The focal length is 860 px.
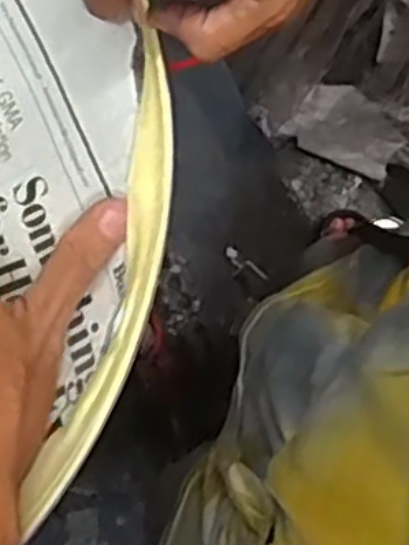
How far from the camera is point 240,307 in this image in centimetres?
136.5

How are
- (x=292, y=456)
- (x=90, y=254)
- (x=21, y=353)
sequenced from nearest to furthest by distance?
1. (x=21, y=353)
2. (x=90, y=254)
3. (x=292, y=456)

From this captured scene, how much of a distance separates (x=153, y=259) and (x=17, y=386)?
8.2cm

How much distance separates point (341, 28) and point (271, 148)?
0.307 meters

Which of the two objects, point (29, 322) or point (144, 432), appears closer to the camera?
point (29, 322)

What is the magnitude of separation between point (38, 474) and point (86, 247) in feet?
0.286

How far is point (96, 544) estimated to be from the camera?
4.308 feet

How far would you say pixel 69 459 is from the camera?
0.341m

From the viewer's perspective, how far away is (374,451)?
1.297ft

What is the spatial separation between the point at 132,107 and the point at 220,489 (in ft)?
1.078

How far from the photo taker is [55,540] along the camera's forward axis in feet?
4.278

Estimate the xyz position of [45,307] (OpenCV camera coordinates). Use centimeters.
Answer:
(-6.1, 1.3, 33.8)

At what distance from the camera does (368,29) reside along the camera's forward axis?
1.189 m

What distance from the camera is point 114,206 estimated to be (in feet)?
1.160

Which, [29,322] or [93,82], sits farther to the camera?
[93,82]

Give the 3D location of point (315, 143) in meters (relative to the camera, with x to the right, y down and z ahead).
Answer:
(0.184, -0.214, 1.406)

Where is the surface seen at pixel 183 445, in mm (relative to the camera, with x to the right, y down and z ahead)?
(-29, 250, 1299)

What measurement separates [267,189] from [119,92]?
1.048 m

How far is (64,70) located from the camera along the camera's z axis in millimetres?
378

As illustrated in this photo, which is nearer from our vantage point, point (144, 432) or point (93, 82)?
point (93, 82)

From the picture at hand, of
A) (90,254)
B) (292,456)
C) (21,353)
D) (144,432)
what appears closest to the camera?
(21,353)

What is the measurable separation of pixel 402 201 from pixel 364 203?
0.204 ft

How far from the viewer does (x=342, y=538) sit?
378mm
